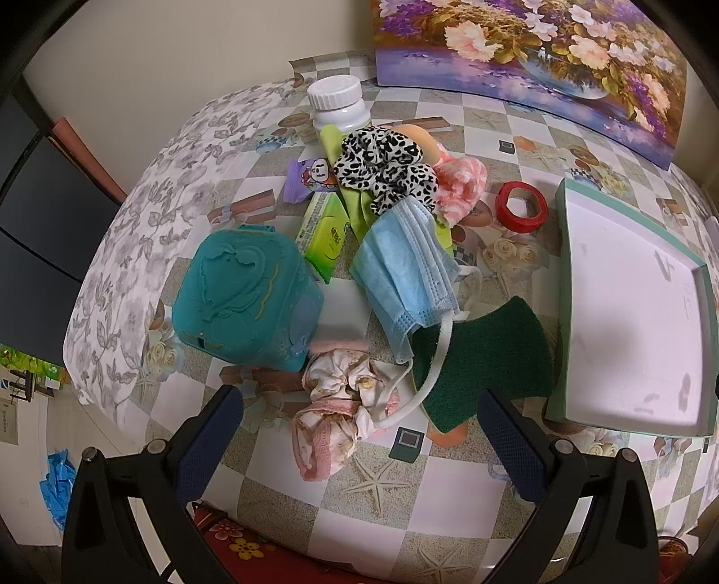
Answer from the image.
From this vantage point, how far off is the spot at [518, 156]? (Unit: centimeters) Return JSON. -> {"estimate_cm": 25.2}
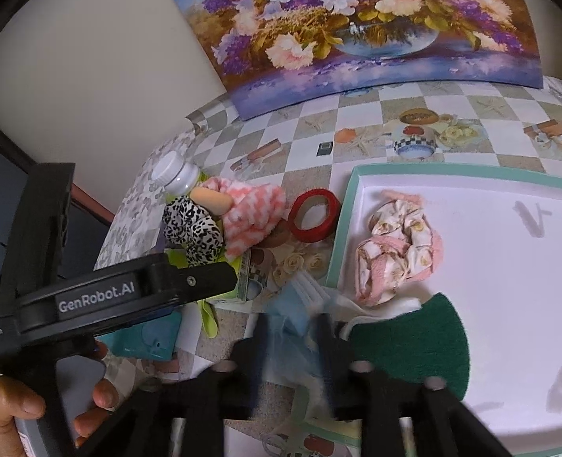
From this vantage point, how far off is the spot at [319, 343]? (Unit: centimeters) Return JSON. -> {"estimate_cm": 9.1}
